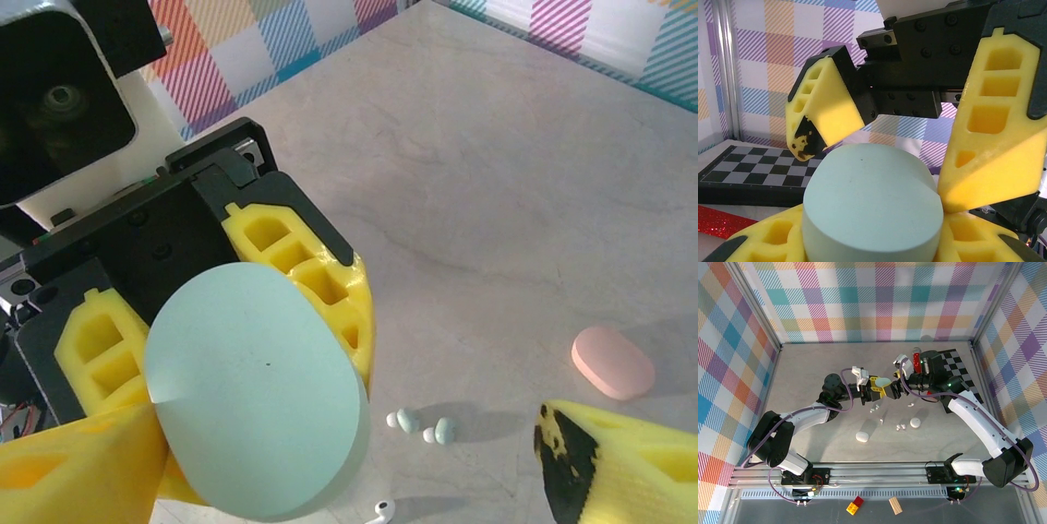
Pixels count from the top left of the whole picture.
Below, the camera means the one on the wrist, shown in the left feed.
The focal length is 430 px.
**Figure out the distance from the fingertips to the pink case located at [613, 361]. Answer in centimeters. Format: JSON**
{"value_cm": 31.6}

